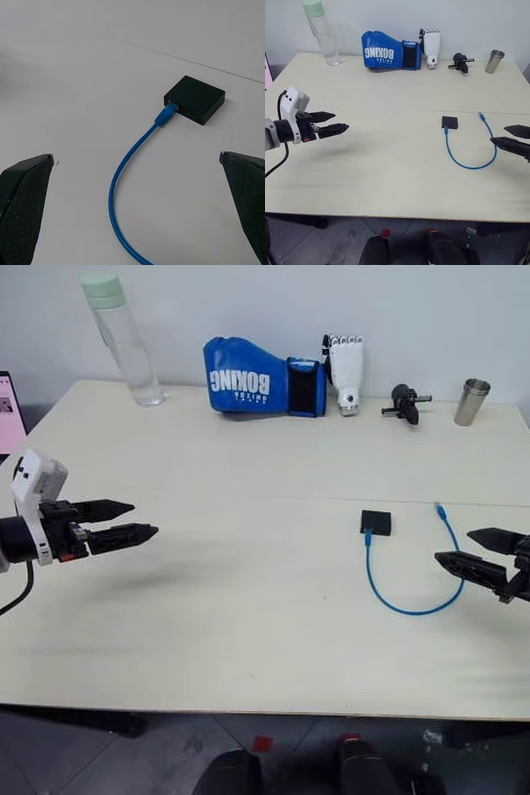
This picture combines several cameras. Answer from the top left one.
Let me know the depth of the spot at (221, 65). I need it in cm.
around 32.6 centimeters

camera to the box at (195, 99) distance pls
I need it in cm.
around 27.5 centimeters

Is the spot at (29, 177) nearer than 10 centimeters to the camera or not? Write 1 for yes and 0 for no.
1

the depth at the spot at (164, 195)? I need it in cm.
around 22.6 centimeters

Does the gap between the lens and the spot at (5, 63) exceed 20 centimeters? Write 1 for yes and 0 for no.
1

